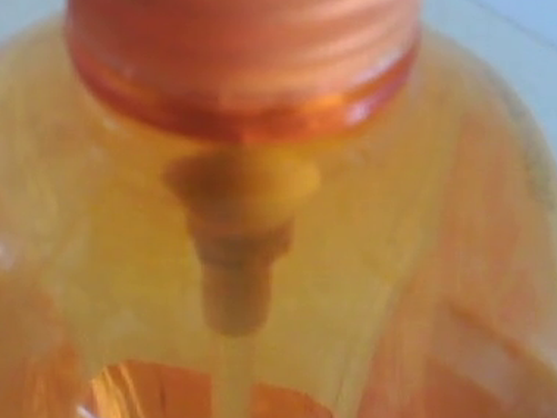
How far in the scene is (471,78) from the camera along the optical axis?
18.83 inches

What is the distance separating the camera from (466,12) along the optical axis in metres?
0.523

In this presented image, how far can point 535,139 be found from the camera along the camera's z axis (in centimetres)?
48.0

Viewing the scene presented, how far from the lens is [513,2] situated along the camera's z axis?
516 mm

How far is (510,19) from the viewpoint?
531 millimetres

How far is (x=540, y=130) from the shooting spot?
0.489m

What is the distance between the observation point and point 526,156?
46.3cm
